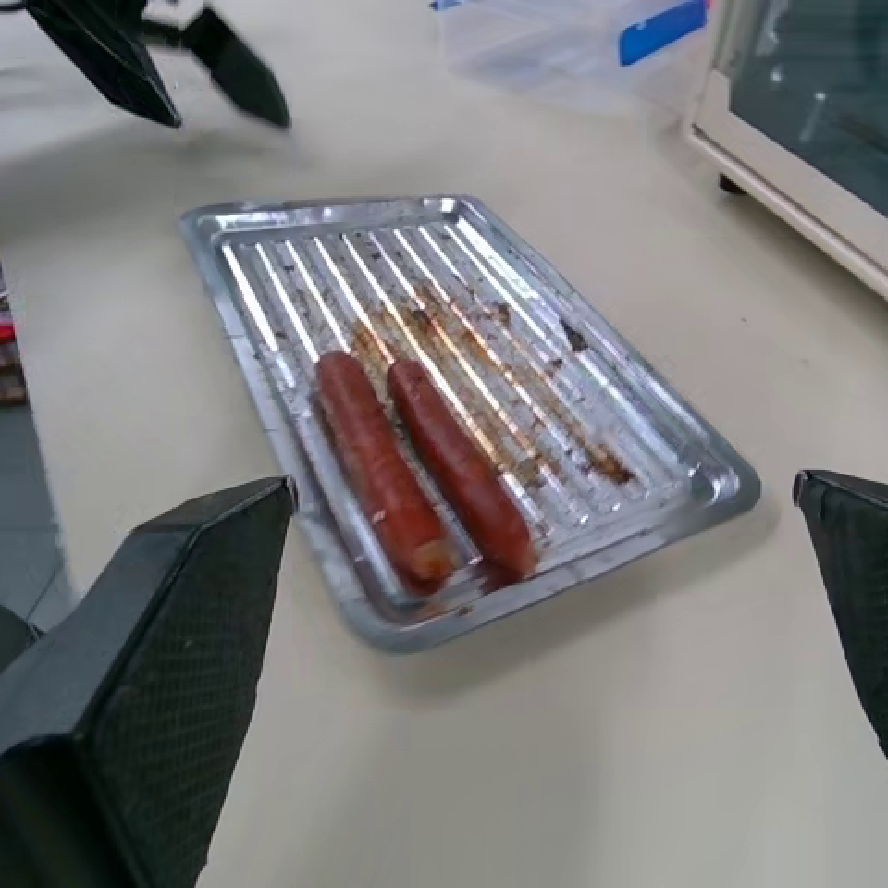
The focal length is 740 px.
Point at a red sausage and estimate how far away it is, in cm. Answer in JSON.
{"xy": [465, 476], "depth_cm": 22.7}
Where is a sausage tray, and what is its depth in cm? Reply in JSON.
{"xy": [613, 470], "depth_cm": 25.9}
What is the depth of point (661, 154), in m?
0.48
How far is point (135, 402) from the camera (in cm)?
26.2
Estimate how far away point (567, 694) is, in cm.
19.8
